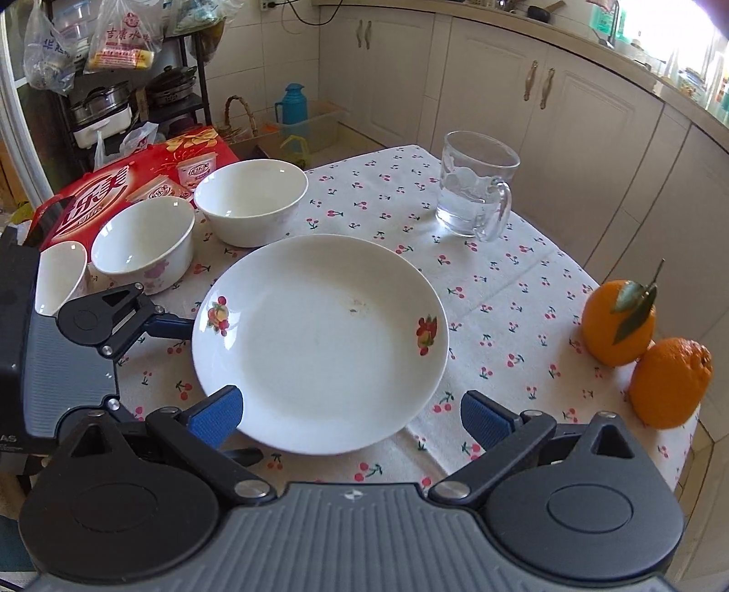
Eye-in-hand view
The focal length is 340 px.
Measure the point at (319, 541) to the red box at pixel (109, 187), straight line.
0.642 meters
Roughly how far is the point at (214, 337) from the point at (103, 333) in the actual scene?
0.084 meters
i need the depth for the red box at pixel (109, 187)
0.453 meters
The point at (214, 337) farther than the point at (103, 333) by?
0.061 meters
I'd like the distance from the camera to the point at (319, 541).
0.044 meters
